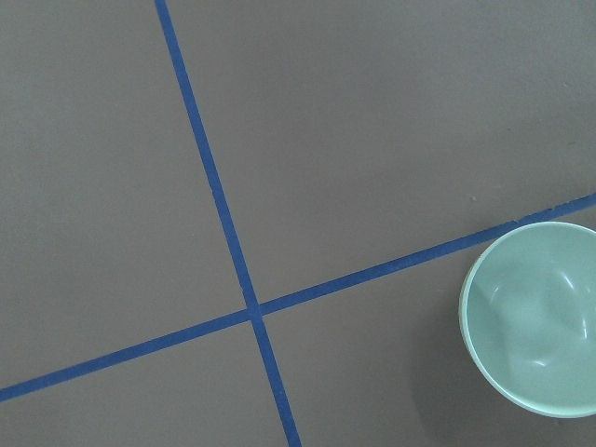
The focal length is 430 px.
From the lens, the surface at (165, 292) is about 36.7 cm away.
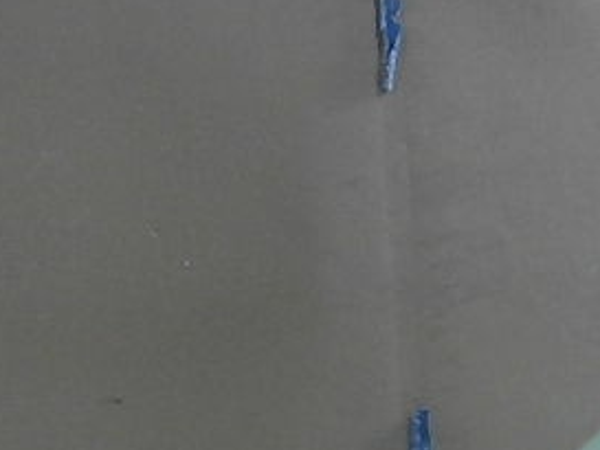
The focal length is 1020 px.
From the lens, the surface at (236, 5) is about 33.9 cm away.
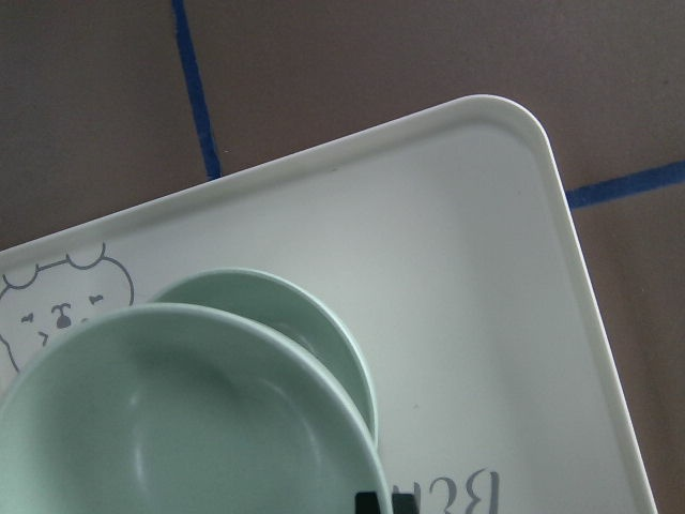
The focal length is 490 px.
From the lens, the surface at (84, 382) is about 18.1 cm away.
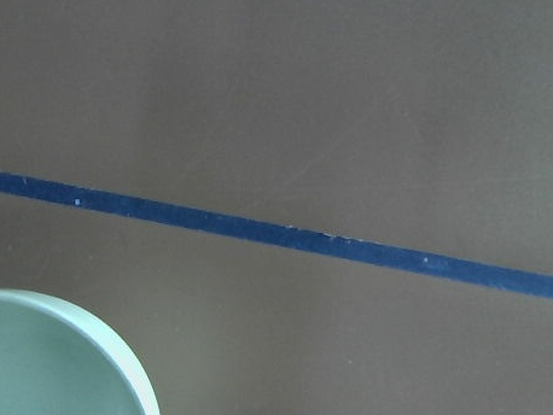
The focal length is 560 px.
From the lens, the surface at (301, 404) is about 26.2 cm away.
